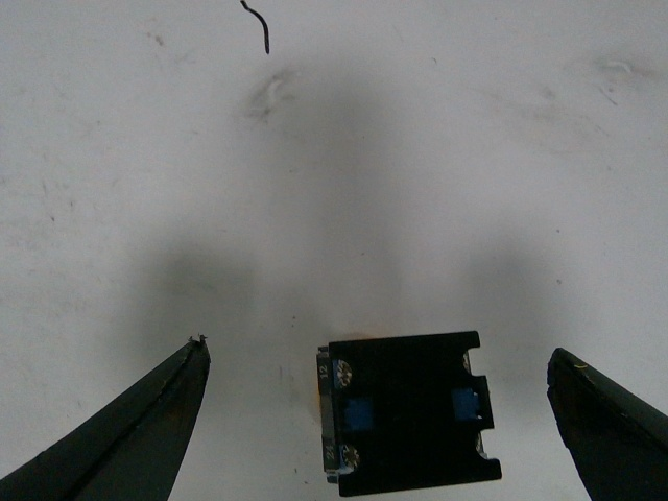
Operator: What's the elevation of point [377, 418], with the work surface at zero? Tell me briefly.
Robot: It's 7 centimetres up.
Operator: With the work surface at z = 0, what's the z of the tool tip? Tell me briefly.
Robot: I'd estimate 6 centimetres.
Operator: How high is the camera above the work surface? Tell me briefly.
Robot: It's 16 centimetres up.
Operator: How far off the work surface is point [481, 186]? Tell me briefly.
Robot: Its height is 0 centimetres.
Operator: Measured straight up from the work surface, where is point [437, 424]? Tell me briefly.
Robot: Its height is 7 centimetres.
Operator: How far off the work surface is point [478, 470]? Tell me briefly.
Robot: It's 7 centimetres up.
